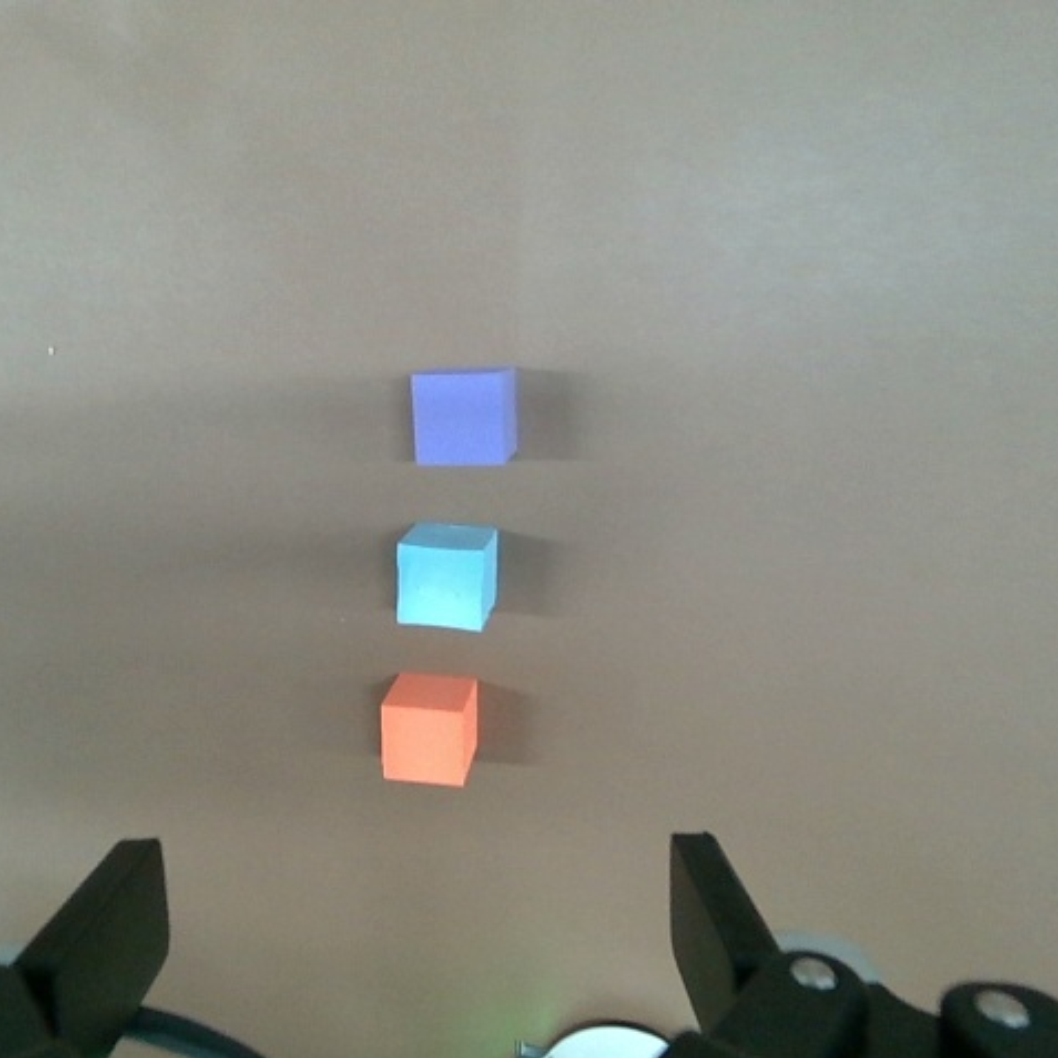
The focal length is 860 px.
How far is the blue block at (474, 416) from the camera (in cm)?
57.3
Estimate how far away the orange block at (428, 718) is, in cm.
65.3
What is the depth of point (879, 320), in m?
0.555
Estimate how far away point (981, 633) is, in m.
0.593
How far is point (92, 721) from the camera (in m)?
0.765
